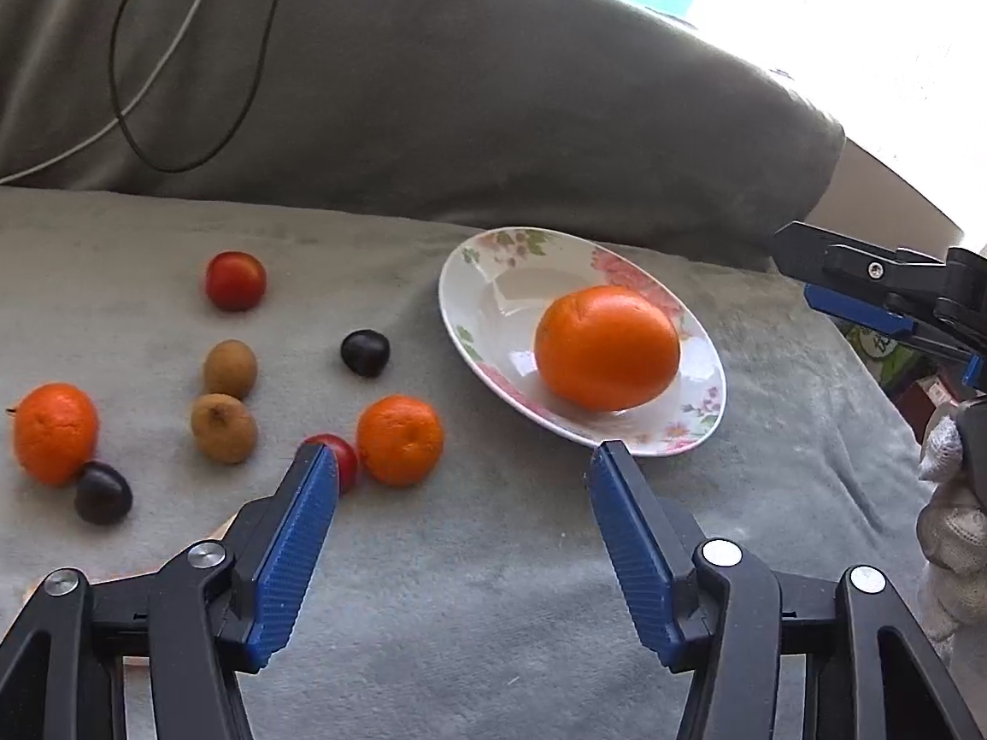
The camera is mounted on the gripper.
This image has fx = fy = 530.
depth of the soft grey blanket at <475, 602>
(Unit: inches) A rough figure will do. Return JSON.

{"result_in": 7}

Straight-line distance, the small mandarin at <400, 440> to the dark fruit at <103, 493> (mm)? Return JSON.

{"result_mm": 119}

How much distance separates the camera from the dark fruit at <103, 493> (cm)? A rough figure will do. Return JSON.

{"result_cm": 15}

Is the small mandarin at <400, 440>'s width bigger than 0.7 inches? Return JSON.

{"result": true}

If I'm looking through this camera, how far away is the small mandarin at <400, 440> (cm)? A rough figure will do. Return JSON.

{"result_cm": 20}

